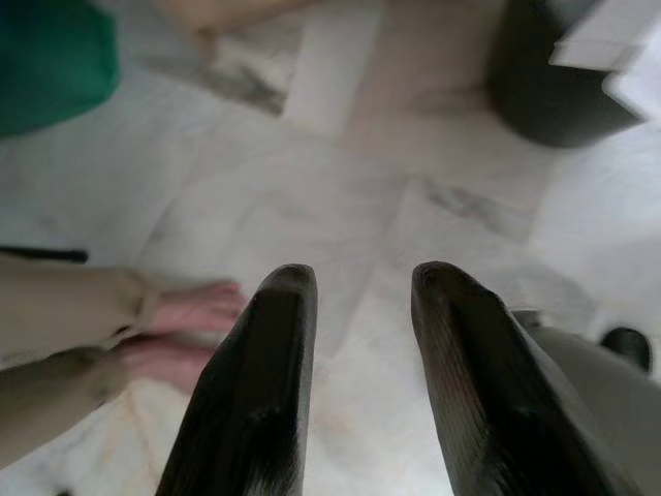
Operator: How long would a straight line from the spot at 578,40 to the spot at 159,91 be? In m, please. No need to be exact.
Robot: Roughly 0.73 meters in a straight line.
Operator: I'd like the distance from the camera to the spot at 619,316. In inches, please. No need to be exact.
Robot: 24 inches, roughly.
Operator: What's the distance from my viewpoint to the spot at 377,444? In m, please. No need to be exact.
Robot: Approximately 0.65 meters.
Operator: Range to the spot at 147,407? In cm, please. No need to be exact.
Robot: Looks like 71 centimeters.
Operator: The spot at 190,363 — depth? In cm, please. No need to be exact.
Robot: Roughly 66 centimeters.
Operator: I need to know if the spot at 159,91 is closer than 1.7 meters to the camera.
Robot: yes
